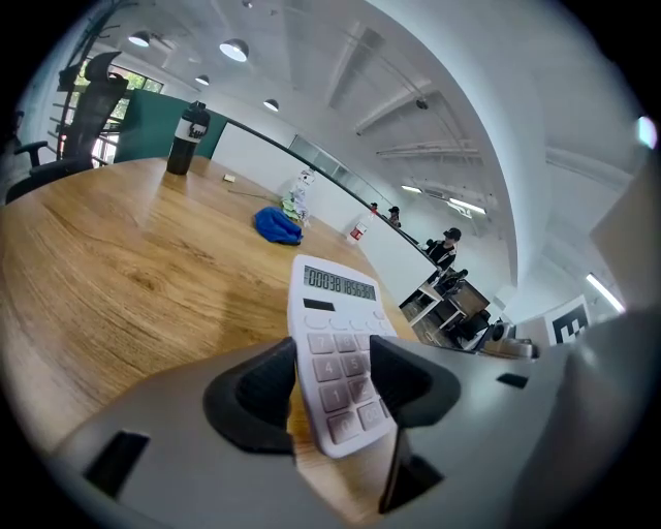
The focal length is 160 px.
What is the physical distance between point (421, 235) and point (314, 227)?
17.073 ft

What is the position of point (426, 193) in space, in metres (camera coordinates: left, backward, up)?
(-3.126, -4.321, 2.223)

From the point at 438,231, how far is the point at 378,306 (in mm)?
5495

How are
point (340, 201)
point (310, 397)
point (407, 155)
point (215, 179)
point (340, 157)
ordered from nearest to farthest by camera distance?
point (310, 397) < point (215, 179) < point (340, 201) < point (407, 155) < point (340, 157)

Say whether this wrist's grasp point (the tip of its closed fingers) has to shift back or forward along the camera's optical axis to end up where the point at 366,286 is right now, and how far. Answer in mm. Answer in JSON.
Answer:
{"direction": "forward", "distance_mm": 26}

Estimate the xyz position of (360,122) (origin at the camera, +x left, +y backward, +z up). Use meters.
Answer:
(-0.999, -3.881, 4.432)

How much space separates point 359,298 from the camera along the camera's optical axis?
127 mm

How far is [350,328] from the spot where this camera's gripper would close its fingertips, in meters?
0.009

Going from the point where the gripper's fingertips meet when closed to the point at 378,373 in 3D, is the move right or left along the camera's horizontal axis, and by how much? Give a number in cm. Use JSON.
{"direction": "right", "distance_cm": 2.2}

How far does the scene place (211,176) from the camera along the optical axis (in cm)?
43.4

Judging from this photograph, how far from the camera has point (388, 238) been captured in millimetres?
963

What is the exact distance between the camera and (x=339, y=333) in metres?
0.10

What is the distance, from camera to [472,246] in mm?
3443

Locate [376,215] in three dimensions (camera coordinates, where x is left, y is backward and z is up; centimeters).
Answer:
(-27.6, -86.8, 27.5)

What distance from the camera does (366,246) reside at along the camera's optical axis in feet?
3.17

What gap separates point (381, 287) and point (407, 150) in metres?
4.96

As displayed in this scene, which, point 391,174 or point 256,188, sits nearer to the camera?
point 256,188

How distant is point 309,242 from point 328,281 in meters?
0.39

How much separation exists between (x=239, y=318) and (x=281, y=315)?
0.06m

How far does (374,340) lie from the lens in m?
0.09

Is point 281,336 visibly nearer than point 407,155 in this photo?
Yes

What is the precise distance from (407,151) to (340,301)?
525.4cm

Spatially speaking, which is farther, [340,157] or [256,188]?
[340,157]

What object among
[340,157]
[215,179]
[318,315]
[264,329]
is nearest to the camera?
[318,315]

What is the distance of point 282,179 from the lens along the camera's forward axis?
69.8cm

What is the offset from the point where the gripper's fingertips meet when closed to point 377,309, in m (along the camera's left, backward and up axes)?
(-0.034, -0.021, 0.012)

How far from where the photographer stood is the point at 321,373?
85mm
